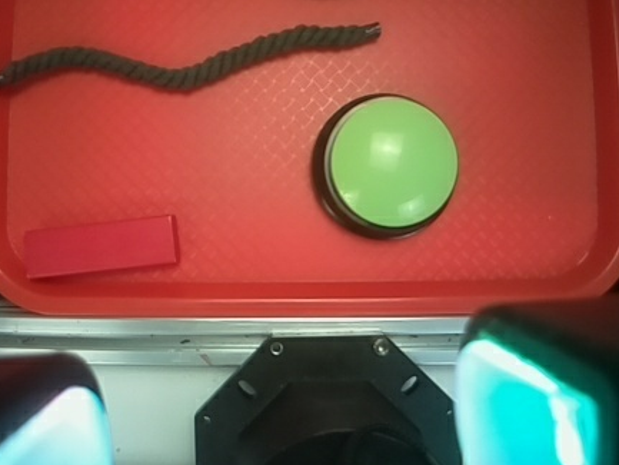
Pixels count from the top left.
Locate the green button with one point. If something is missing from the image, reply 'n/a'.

x=390, y=165

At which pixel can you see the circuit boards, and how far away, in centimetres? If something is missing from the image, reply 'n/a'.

n/a

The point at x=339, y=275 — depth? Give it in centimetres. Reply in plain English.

It's about 29.4 cm away.

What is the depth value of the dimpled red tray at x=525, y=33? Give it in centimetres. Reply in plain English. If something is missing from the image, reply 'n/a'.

It's about 29.6 cm away.

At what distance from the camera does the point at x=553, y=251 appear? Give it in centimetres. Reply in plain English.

It's about 30.0 cm away.

